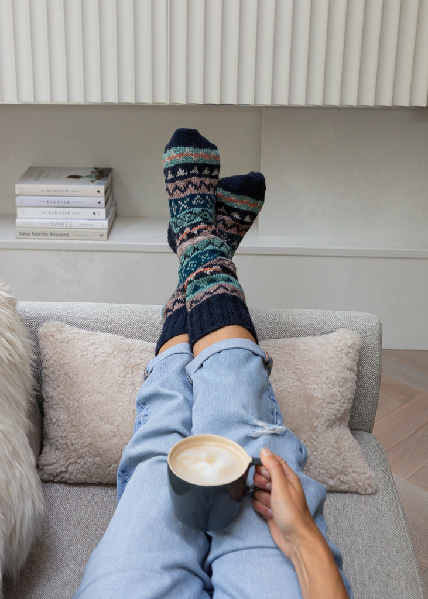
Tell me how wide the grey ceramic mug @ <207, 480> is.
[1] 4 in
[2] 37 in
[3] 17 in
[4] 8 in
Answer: 1
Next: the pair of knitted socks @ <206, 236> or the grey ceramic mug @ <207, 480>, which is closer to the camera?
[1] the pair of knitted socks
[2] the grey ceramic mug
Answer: 2
